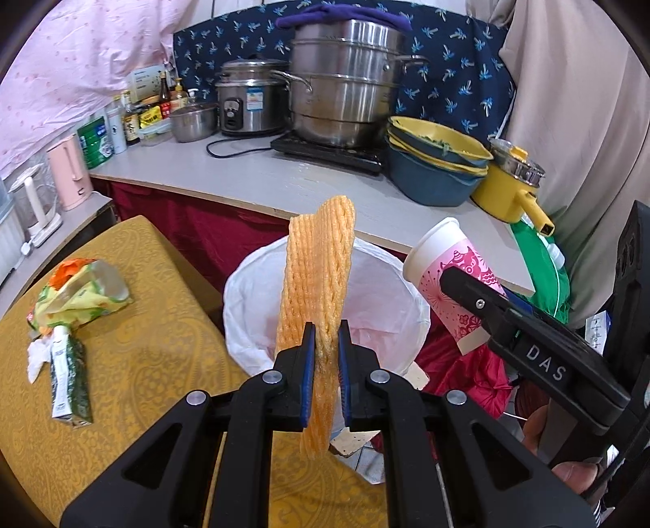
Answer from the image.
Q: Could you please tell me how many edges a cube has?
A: Twelve edges
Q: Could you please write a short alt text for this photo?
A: A black gripper holds a long orange textured item above a white-lined bin in a cluttered kitchen.
Q: Need depth of the pale counter @ (284, 182) from the camera. I need it in inches. No need to be exact.
A: 19 in.
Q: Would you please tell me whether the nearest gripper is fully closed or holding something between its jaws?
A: Partly closed, holding something
Q: Estimate the distance from the camera to the tall steel steamer pot @ (345, 85). I need it in inches. No need to be exact.
A: 16 in.
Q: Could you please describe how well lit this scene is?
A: The scene is brightly and fairly evenly lit, with most objects easy to see.
Q: How far does the camera sit from the white-lined trash bin @ (389, 284)? I need it in inches. No need to be exact.
A: 15 in.
